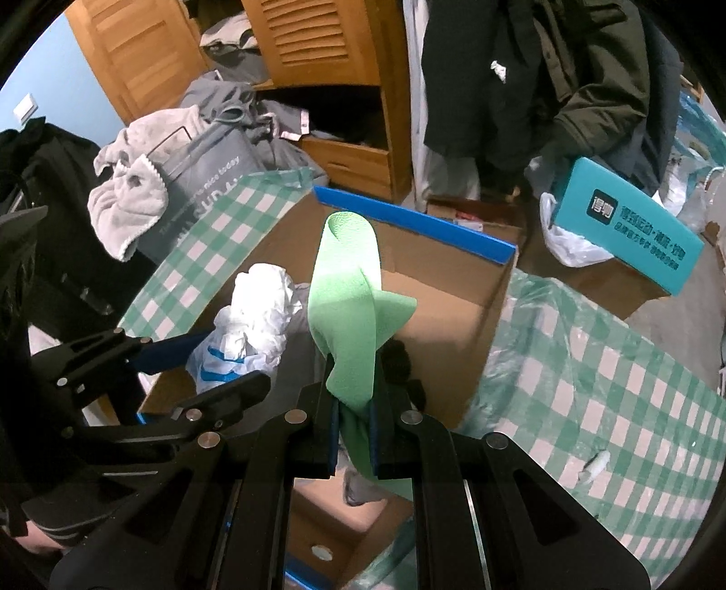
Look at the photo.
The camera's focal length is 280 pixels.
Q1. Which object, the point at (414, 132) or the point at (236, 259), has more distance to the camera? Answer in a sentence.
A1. The point at (414, 132) lies farther out.

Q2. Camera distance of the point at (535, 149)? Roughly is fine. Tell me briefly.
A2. Approximately 16 in.

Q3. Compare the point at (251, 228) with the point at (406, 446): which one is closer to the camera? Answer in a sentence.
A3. The point at (406, 446) sits closer.

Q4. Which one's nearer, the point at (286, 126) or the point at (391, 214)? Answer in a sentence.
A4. The nearer one is the point at (391, 214).

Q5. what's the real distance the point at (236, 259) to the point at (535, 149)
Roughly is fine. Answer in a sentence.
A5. They're about 23 in apart.

